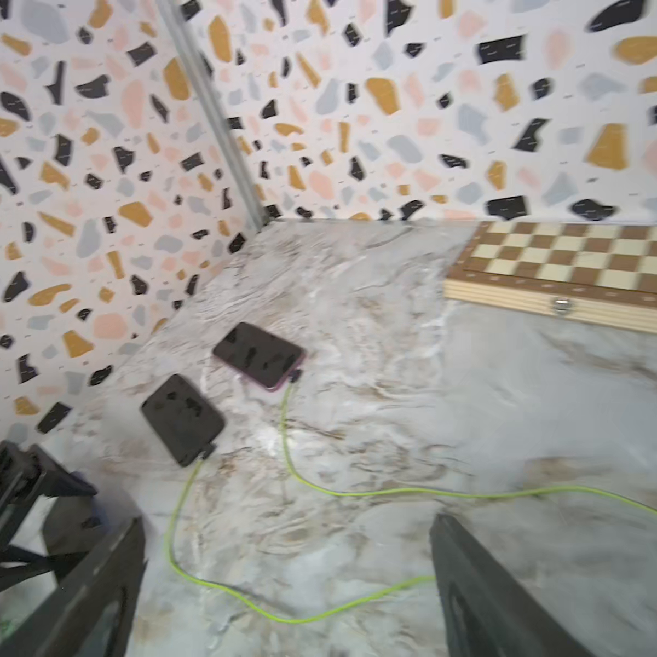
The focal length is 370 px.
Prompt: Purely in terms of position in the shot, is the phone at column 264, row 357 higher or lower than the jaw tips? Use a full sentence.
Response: In the shot, the phone at column 264, row 357 appears higher than the jaw tips.

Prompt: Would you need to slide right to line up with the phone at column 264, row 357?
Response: no

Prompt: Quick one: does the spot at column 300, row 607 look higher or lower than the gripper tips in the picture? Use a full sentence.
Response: In the picture, the spot at column 300, row 607 appears lower than the gripper tips.

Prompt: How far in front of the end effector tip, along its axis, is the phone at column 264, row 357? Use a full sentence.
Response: Along the tool axis, the phone at column 264, row 357 sits beyond the tool tip by 37.1 centimeters.

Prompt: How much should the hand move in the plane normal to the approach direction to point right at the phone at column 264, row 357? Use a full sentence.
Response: In the gripper frame, pointing the fingers straight at the phone at column 264, row 357 calls for a shift of 3.6 centimeters to the left and 17.2 centimeters down.

